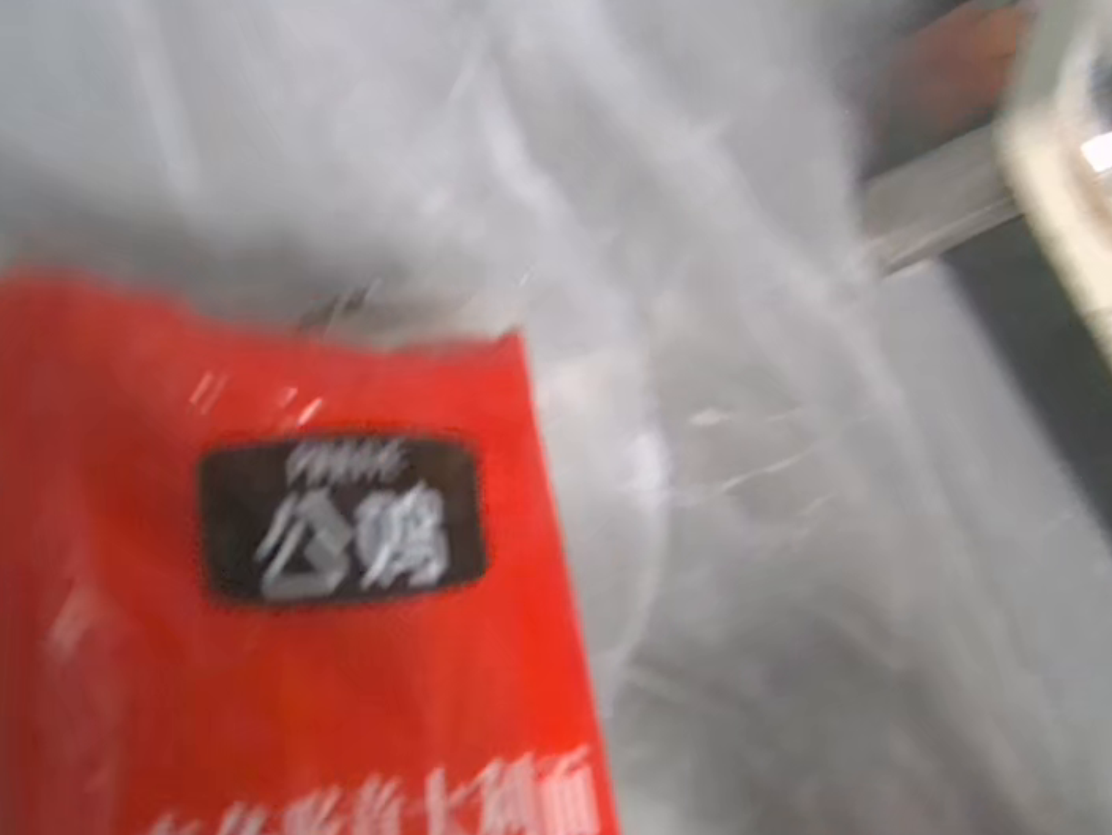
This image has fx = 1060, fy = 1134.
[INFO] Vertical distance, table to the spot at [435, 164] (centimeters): 0.0
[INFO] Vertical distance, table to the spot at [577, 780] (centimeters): 4.1
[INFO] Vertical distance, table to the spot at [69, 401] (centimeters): 2.1
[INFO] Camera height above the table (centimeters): 15.5
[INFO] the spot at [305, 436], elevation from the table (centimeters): 3.0
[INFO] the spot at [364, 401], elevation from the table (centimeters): 3.1
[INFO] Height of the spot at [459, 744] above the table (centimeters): 3.7
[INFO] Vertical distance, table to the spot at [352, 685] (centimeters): 3.3
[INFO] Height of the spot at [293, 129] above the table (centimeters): 0.0
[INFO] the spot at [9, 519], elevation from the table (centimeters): 1.8
